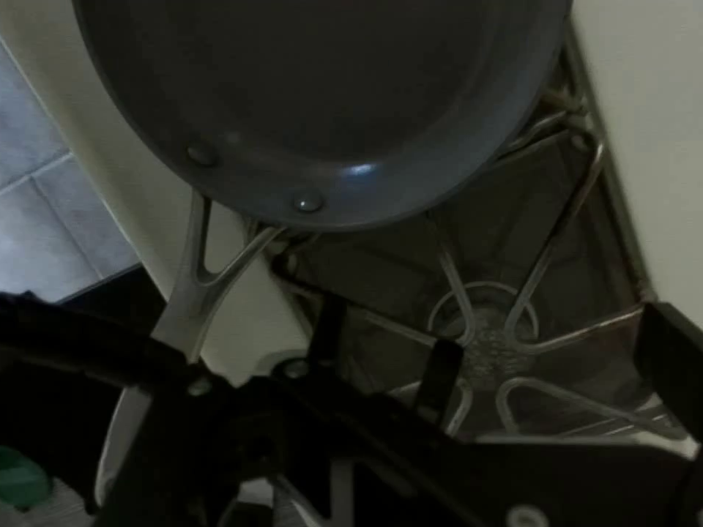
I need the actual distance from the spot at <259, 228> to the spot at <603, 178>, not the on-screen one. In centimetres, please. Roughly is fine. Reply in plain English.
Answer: Straight line: 21 cm.
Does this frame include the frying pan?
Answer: yes
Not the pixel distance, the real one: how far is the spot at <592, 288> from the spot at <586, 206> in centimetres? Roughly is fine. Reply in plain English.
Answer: The distance is about 6 cm.
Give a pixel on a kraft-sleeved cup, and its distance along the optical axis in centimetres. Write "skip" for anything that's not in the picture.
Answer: skip
